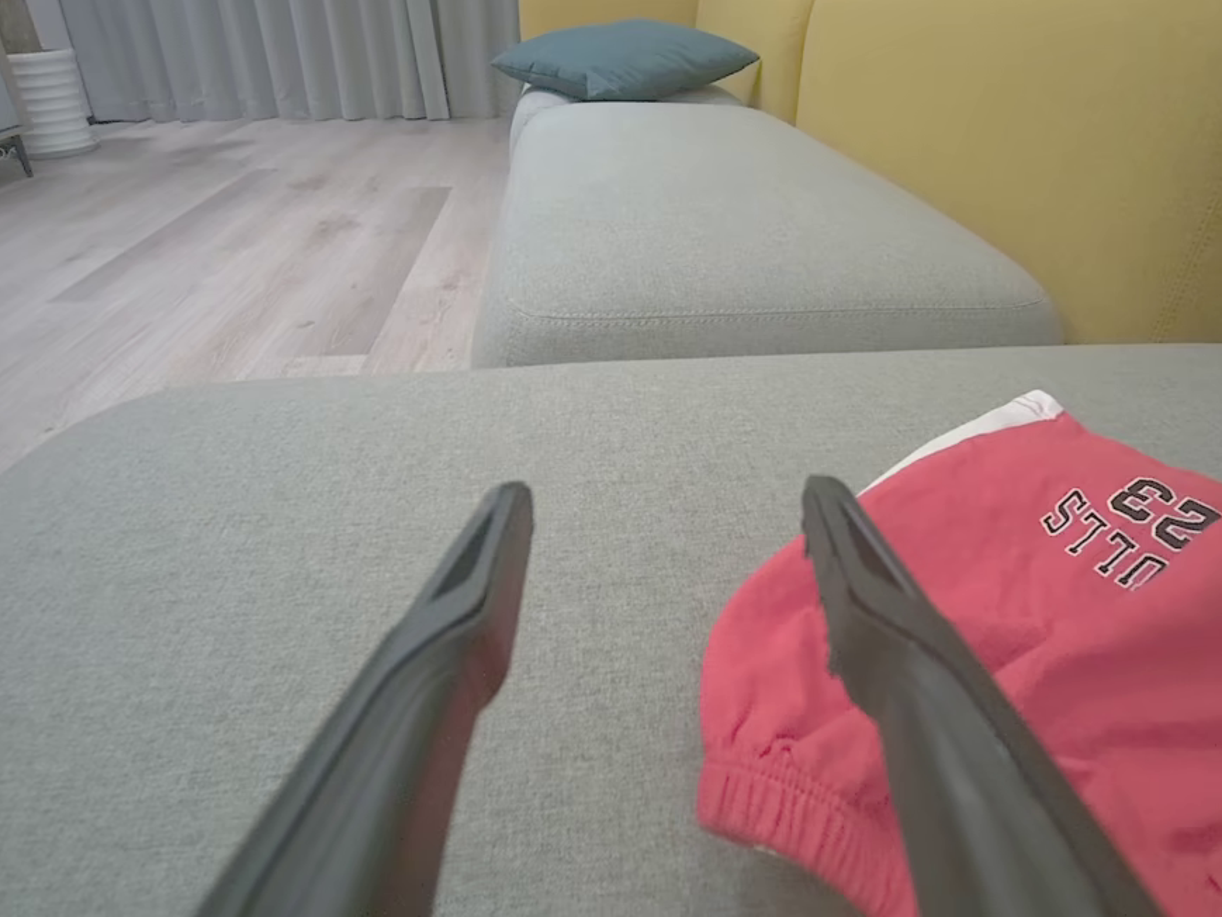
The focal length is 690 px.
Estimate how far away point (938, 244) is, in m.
0.699
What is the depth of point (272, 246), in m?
1.719
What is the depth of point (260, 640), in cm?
23.6
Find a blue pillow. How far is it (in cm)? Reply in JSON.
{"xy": [622, 56], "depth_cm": 152.6}
